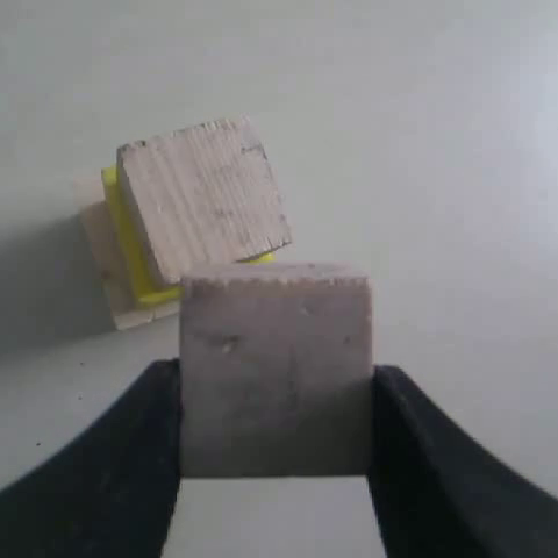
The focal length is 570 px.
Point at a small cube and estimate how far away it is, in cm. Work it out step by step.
Pixel: (276, 334)
Endpoints: (181, 370), (371, 370)
Size in pixels = 371 − 181 = 190 px
True size ≈ 3.6 cm
Distance from the camera = focal length × true size ÷ size in pixels = 570 × 3.6 ÷ 190 = 10.8 cm
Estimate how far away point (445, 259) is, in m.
0.430
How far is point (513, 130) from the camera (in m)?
0.459
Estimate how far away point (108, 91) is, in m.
0.385
